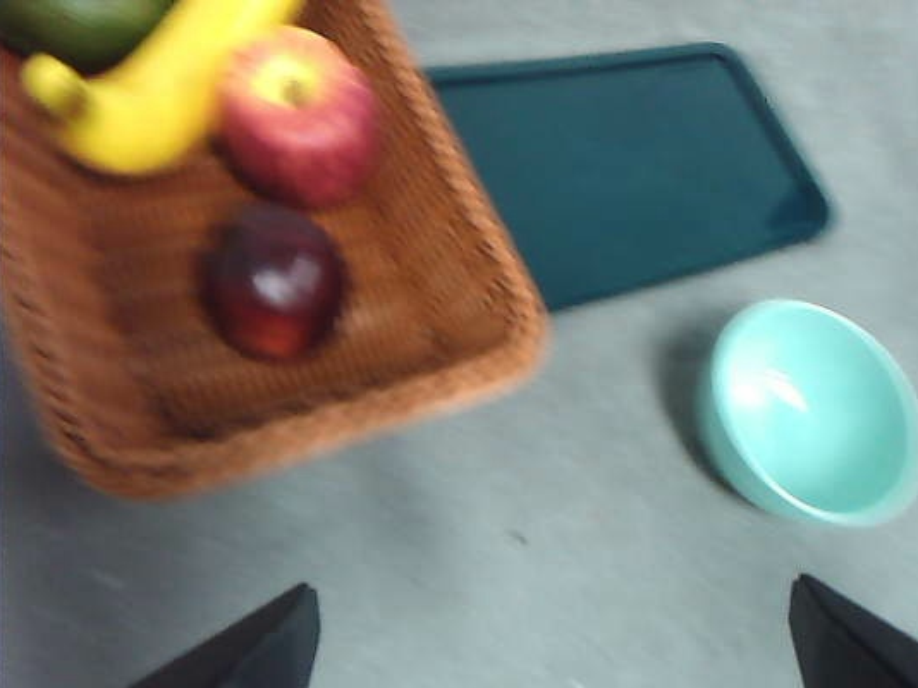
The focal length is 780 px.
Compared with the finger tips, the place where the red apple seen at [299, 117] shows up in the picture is higher.
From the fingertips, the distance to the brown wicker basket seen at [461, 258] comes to 271 mm.
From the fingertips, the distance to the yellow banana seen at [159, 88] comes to 322 mm.
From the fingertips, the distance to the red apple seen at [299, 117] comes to 287 mm.
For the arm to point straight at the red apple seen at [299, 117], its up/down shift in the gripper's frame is 72 mm up.
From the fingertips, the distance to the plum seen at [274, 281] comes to 233 mm.
